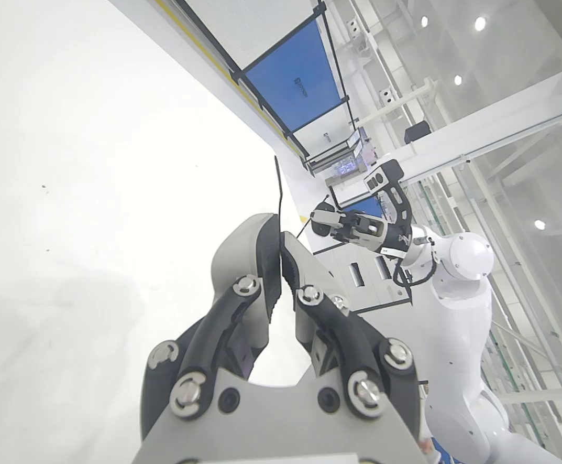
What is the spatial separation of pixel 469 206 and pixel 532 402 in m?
3.157

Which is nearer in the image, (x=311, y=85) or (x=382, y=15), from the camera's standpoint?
(x=311, y=85)

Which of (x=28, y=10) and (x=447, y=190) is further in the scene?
(x=447, y=190)

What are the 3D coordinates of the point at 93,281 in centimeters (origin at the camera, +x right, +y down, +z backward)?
(-14.5, 3.8, -18.1)

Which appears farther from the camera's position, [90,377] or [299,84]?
[299,84]

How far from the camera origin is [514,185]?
11.222ft

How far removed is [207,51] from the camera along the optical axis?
85.87 inches

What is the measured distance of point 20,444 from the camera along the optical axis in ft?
0.381

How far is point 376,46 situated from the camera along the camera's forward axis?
398.0 centimetres

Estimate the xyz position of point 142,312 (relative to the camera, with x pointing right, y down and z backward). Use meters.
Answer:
(-0.121, 0.070, -0.206)

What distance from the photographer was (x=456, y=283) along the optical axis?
35.3cm

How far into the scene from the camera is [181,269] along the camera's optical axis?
0.862 feet

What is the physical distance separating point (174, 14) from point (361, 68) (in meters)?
3.377

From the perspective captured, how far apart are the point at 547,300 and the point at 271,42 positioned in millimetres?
4996

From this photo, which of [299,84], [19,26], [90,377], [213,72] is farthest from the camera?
[299,84]

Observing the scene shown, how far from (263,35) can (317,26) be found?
504 millimetres

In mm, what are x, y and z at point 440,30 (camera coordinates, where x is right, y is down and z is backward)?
(2318, -2939, -3399)

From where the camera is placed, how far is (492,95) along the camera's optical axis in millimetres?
3082

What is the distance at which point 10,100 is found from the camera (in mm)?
171

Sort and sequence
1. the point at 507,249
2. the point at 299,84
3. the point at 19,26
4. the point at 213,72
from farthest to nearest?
the point at 507,249 → the point at 299,84 → the point at 213,72 → the point at 19,26

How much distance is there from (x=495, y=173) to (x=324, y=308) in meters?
4.893

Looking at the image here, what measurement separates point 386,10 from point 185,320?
18.580 feet

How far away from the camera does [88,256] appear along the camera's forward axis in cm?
18.4
